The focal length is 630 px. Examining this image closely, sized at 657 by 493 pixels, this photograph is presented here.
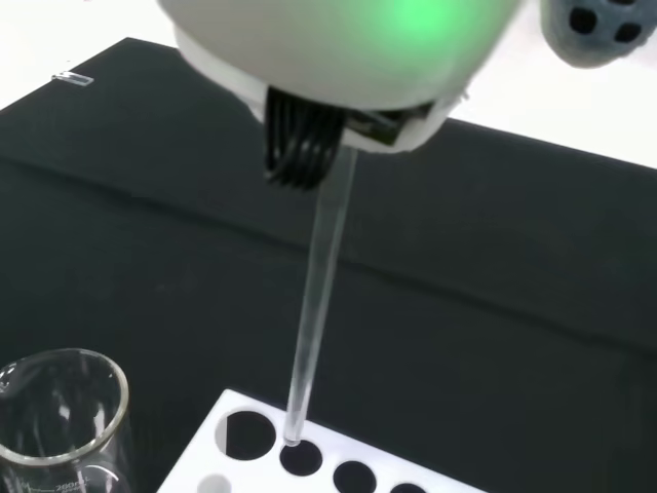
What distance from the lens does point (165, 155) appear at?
0.67 meters

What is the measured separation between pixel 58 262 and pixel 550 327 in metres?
0.42

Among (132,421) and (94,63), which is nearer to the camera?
(132,421)

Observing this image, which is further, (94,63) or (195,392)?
(94,63)

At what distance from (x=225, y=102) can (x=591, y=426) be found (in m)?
0.54

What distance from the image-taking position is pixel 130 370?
1.471ft

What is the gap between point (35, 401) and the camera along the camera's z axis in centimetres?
33.8

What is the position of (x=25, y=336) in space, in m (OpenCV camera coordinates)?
(-0.222, 0.065, 0.461)

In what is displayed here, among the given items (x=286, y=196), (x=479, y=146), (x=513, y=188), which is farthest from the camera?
(x=479, y=146)

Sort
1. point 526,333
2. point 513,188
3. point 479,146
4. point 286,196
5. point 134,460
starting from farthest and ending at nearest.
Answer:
point 479,146 > point 513,188 > point 286,196 > point 526,333 > point 134,460

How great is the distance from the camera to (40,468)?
0.947 ft

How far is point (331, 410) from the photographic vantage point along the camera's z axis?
443mm

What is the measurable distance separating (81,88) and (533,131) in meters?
0.59

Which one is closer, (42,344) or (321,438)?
(321,438)

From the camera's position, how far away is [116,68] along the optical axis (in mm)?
806

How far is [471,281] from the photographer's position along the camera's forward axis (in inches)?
22.39

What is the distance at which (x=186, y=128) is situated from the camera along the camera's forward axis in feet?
2.34

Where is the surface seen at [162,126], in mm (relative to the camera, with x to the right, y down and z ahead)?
(-190, -136, 711)

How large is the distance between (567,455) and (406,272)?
0.660 feet

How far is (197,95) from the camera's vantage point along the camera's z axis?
2.555 feet

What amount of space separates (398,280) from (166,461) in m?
0.25

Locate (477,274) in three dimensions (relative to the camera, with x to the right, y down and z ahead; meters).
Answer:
(0.135, 0.025, 0.577)

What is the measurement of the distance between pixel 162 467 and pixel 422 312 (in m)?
0.24
